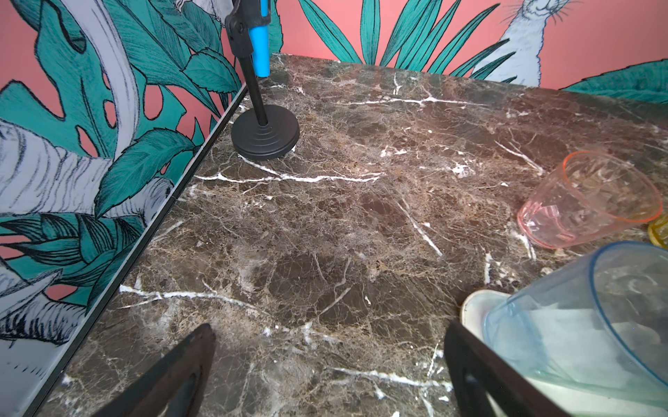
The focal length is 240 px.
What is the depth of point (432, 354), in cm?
24.1
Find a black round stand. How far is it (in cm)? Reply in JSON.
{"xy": [261, 142], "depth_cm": 37.0}
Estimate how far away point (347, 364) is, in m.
0.237
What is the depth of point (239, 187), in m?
0.351
